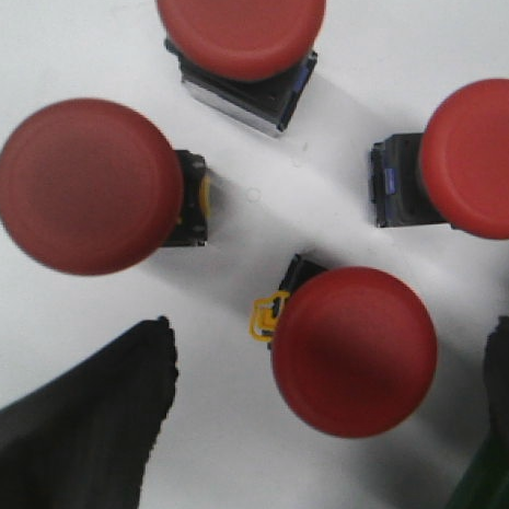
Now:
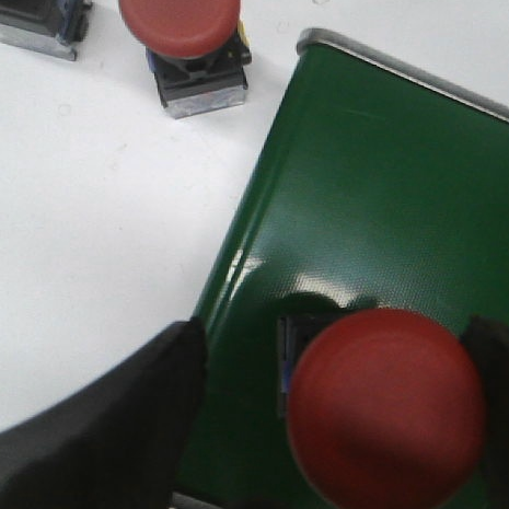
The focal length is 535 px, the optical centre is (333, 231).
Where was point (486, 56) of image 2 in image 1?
out of view
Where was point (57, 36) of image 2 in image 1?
[277, 122]
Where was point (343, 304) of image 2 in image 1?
out of view
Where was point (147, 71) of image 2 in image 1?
[354, 163]
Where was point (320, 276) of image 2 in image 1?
out of view
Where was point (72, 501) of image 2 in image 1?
on the gripper
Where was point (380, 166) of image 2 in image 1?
out of view
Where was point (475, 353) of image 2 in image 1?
on the gripper
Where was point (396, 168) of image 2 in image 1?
out of view
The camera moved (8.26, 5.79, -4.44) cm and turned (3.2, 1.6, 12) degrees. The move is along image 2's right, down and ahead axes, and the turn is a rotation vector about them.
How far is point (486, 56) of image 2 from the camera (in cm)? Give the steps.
Same point in image 1: out of view, so can't triangulate
Depth: about 26.9 cm
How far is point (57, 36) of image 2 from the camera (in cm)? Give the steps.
Same point in image 1: (277, 122)
Lens distortion: small
With the camera's turn undone = (277, 122) rotated by (-3.2, -1.6, -12) degrees = (244, 168)
Shift in x = 244 - 57 = 187 px
Pixels from centre = 244 - 333 = -89 px
Depth = (focal length * move right - pixels from centre * move ahead) / shift = (535 * 8.26 - (-89) * (-4.44)) / 187 = (4419.1 - 395.16) / 187 = 4023.94 / 187 = 21.5 cm
